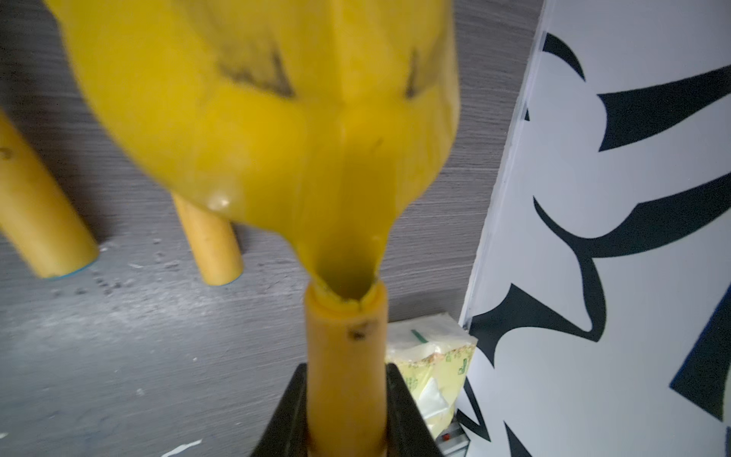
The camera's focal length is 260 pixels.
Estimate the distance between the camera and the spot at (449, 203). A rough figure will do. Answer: 23 centimeters
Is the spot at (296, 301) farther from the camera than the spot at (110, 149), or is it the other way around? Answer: the spot at (296, 301)
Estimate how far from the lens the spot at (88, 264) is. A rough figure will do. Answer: 13 centimeters
